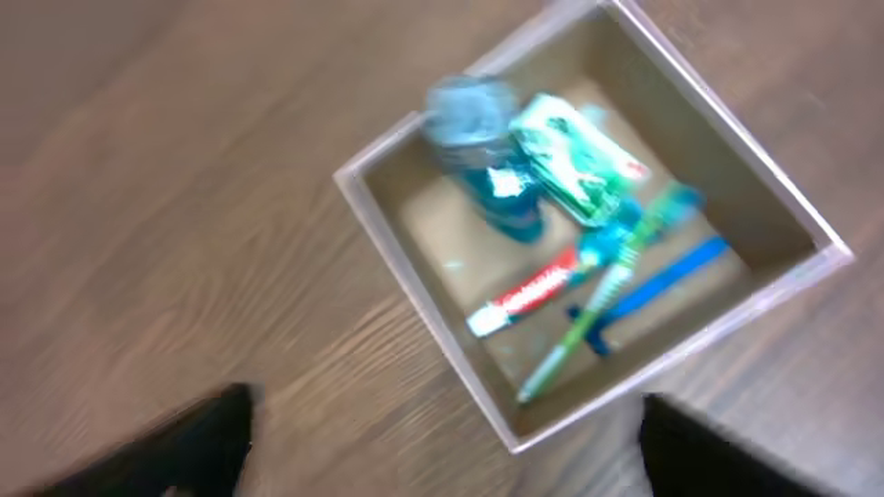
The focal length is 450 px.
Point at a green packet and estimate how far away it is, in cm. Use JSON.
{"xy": [587, 171], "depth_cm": 30.5}
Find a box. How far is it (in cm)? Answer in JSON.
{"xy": [590, 54], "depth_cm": 30.8}
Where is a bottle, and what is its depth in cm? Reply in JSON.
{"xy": [471, 102], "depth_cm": 17.6}
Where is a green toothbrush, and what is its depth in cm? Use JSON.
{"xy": [667, 202], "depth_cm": 30.5}
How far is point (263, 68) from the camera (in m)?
0.411
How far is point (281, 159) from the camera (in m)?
0.396
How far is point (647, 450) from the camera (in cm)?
9.2
